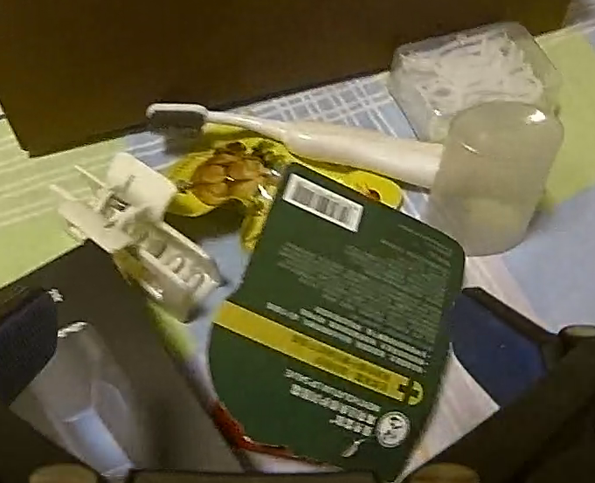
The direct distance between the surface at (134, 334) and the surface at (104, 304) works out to 18 mm.
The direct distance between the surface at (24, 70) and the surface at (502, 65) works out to 252 mm.
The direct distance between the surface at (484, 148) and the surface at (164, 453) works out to 165 mm.
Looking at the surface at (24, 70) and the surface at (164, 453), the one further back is the surface at (24, 70).
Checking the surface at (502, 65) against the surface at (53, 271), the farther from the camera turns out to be the surface at (502, 65).
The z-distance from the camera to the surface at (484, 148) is 248 mm.
